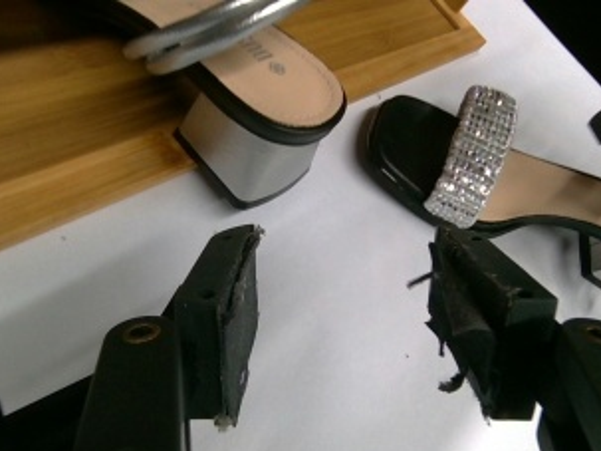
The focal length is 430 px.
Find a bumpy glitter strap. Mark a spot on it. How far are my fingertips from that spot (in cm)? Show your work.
Where the fingertips would meet: at (346, 267), depth ~ 11.4 cm
Bumpy glitter strap: at (482, 134), depth ~ 24.1 cm
Ahead = object depth - fingertip depth = 24.1 - 11.4 = 12.7 cm
Right of the fingertips ~ 8.8 cm
Down from the fingertips ~ -6.6 cm
Straight-line distance = sqrt(ahead**2 + right**2 + down**2) = sqrt(12.7**2 + 8.8**2 + (-6.6)**2) = 16.8 cm
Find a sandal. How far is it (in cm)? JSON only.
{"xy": [270, 104], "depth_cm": 15.9}
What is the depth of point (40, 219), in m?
0.158
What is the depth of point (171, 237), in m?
0.186
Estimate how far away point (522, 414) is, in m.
0.077
